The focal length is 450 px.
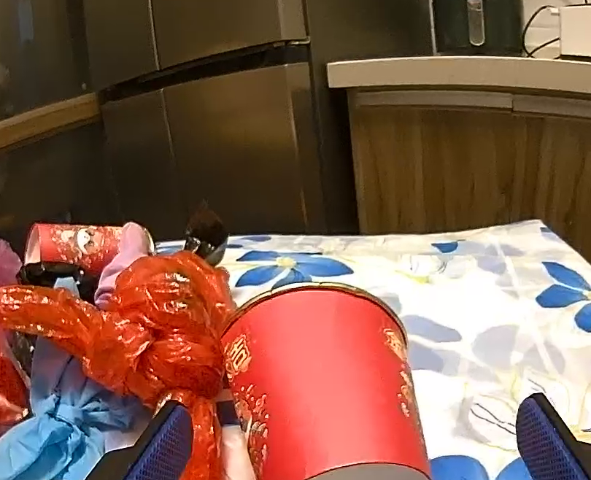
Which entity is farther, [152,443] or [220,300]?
[220,300]

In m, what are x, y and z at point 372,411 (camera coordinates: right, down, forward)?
(0.022, 0.050, 0.122)

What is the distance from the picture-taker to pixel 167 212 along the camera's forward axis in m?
1.10

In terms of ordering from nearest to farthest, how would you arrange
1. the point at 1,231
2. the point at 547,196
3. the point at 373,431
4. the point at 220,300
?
the point at 373,431
the point at 220,300
the point at 547,196
the point at 1,231

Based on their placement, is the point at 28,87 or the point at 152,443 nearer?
the point at 152,443

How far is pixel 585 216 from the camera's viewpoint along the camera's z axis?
2.063 feet

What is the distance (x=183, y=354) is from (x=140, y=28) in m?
0.97

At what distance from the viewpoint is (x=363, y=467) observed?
106 mm

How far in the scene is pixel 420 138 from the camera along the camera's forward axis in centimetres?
77.3

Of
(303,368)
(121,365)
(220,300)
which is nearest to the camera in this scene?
(303,368)

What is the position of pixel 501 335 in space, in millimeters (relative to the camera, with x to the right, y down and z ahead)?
(125, 57, 246)

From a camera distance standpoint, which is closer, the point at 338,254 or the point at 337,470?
the point at 337,470

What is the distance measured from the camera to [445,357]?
22.8 cm

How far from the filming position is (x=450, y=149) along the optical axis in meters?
0.75

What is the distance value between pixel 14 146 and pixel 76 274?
3.505ft

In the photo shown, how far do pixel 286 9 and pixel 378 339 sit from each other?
70.7 centimetres

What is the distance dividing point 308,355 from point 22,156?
1.24m

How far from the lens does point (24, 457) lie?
157 millimetres

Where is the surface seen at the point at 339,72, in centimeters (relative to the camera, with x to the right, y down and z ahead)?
(7.6, -31.8, 79.9)

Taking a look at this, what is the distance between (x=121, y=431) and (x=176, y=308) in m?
0.08

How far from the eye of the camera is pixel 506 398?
0.624 feet

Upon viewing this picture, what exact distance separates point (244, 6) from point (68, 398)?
0.73 m

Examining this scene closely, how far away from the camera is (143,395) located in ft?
0.56
